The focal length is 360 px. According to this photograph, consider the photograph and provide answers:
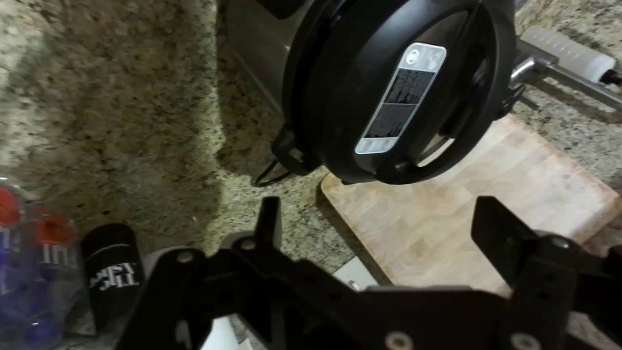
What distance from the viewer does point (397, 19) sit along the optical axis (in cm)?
24.5

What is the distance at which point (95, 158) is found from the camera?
1.489 feet

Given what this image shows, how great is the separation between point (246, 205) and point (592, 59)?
70.7cm

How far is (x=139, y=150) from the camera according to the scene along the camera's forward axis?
478mm

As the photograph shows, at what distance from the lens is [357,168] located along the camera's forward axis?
34.2 centimetres

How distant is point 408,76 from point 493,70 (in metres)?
0.063

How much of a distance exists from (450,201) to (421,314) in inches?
23.48

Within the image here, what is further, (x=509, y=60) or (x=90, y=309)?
(x=90, y=309)

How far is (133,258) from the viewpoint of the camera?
50.6 centimetres

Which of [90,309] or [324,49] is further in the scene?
[90,309]

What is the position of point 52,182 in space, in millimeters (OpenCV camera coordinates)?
(-324, 8, 444)

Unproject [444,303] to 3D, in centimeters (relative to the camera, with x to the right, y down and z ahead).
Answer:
(3.4, 3.3, 9.2)

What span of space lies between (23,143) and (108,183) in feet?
0.357

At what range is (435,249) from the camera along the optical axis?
61.6 cm

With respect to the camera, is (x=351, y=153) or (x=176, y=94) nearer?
(x=351, y=153)

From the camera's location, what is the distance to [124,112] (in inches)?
17.06

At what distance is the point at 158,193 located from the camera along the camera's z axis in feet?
1.777
